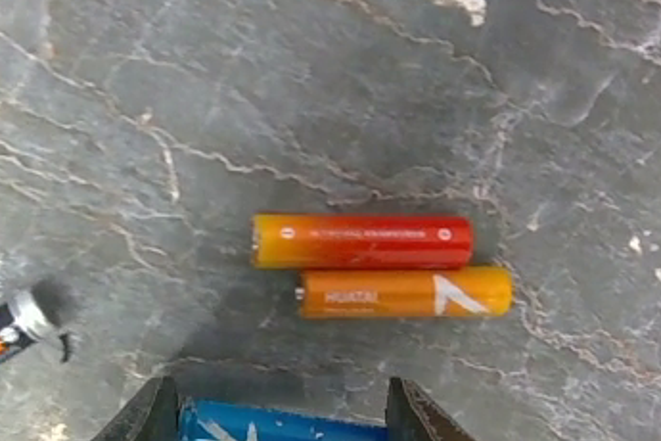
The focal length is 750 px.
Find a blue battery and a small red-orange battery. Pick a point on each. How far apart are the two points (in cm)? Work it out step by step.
Blue battery: at (251, 434), depth ≈ 13.9 cm
Small red-orange battery: at (290, 242), depth ≈ 14.0 cm
Difference across the image ≈ 3.6 cm
Depth difference = 14.0 − 13.9 = 0.1 cm
Distance = √(difference across the image² + depth difference²) = √(3.6² + 0.1²) = 3.6 cm
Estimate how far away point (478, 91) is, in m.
0.15
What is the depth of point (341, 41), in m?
0.14
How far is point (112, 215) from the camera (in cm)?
14.2
